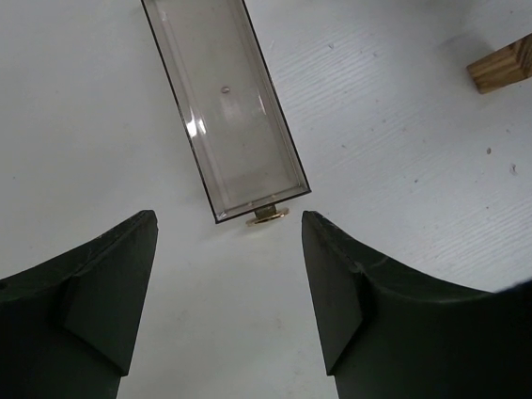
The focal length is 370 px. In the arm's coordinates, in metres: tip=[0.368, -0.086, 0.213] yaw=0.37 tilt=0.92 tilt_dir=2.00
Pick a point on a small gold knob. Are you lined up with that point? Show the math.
Small gold knob: at (267, 215)
Going straight down, the gripper lands at: (250, 201)
Error right in the image ≈ 0.016 m
Error up in the image ≈ -0.011 m
Image right, in the arm's axes = (cos(yaw), sin(yaw)) = (cos(0.37), sin(0.37)) = (0.932, 0.362)
Image up, in the arm's axes = (-sin(yaw), cos(yaw)) = (-0.362, 0.932)
Move = error right × image right + error up × image up = 0.016 × (0.932, 0.362) + (-0.011) × (-0.362, 0.932) = (0.019, -0.004) m
New position = tip + move = (0.368, -0.086) + (0.019, -0.004) = (0.387, -0.090) m
Length of the move = √(0.019² + (-0.004)²) = 0.019 m
Lined up (within 0.02 m)? 0.019 < 0.02, so yes
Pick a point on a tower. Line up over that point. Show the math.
Tower: at (506, 62)
Going straight down, the gripper lands at: (250, 201)
Error right in the image ≈ 0.203 m
Error up in the image ≈ 0.109 m
Image right, in the arm's axes = (cos(yaw), sin(yaw)) = (cos(0.37), sin(0.37)) = (0.932, 0.362)
Image up, in the arm's axes = (-sin(yaw), cos(yaw)) = (-0.362, 0.932)
Move = error right × image right + error up × image up = 0.203 × (0.932, 0.362) + 0.109 × (-0.362, 0.932) = (0.150, 0.175) m
New position = tip + move = (0.368, -0.086) + (0.150, 0.175) = (0.518, 0.089) m
Length of the move = √(0.150² + 0.175²) = 0.230 m
Lined up before moving (within 0.02 m)? 0.230 ≥ 0.02, so no
